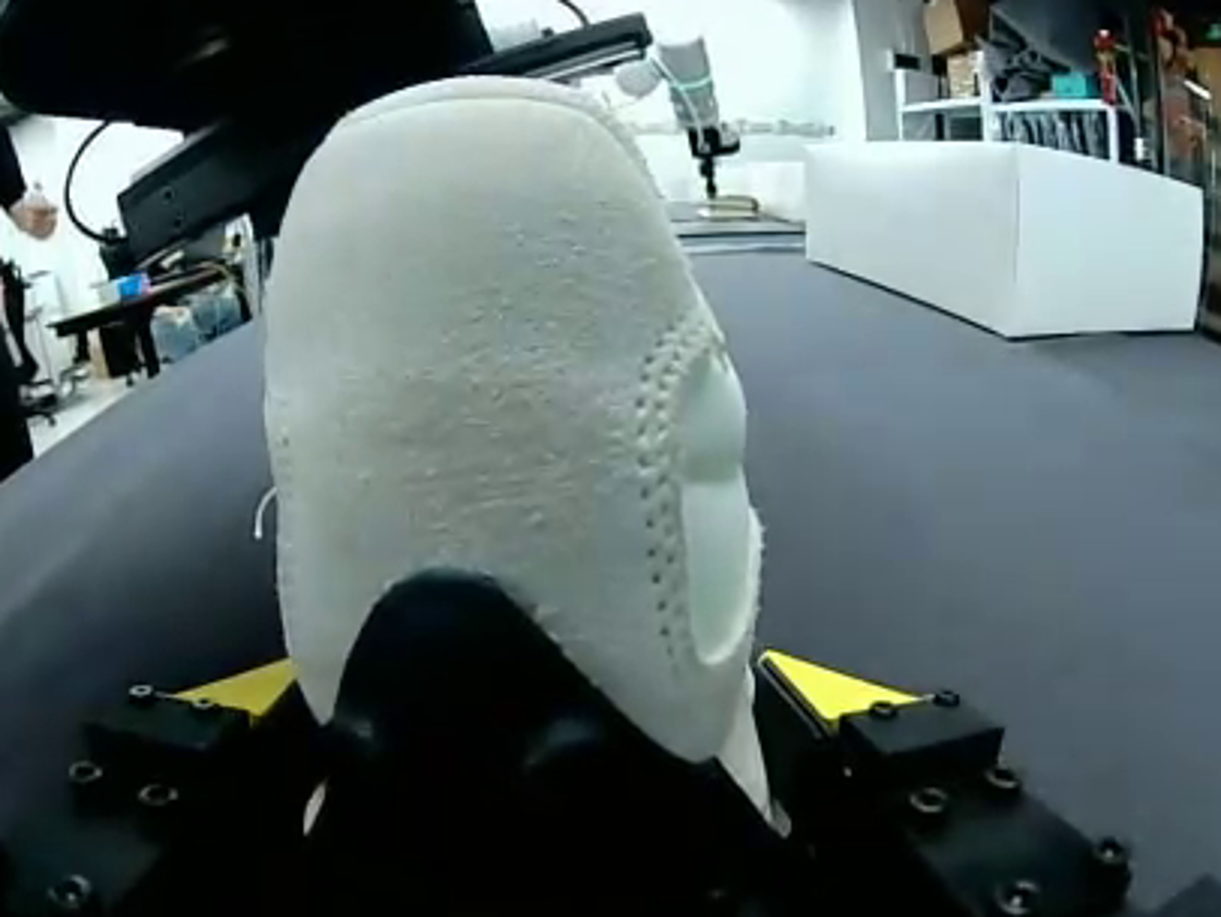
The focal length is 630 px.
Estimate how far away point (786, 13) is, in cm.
385.4
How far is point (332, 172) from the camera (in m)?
0.07
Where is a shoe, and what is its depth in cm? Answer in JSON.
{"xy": [485, 389], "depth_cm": 7.0}
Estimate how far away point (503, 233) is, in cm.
7.1
